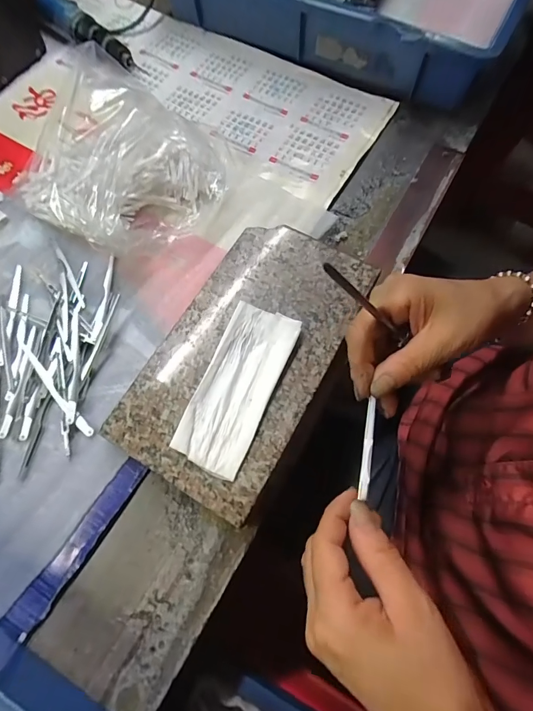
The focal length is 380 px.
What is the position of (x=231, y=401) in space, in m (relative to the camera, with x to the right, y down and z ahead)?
(-0.028, 0.036, 0.302)

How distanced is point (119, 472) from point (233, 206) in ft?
0.912

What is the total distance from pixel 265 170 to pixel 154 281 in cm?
18.0

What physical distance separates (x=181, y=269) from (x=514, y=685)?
1.308ft

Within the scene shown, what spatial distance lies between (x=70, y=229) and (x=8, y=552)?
0.946 feet

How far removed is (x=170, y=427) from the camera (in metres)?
0.298

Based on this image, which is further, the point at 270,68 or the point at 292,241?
the point at 270,68

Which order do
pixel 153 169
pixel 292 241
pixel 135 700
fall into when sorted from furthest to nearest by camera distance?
pixel 153 169
pixel 292 241
pixel 135 700

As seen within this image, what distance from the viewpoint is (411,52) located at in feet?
1.320

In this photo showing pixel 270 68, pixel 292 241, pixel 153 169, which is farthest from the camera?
pixel 270 68

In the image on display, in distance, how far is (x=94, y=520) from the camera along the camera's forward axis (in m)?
0.303

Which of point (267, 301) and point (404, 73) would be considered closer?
point (267, 301)

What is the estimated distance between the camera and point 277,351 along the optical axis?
312 mm

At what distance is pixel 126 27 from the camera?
1.707 feet

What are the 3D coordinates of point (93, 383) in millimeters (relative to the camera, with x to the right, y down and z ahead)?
(-156, 25, 344)

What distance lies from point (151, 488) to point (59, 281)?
0.219m

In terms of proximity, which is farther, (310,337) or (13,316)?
(13,316)

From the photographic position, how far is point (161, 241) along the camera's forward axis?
1.259 feet

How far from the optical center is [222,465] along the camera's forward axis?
285 millimetres

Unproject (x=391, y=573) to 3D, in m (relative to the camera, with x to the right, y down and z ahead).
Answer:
(0.066, 0.116, 0.204)

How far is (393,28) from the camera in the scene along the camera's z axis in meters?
0.397

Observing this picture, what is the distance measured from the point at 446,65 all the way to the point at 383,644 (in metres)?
0.503

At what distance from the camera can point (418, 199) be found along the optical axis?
40.4 centimetres
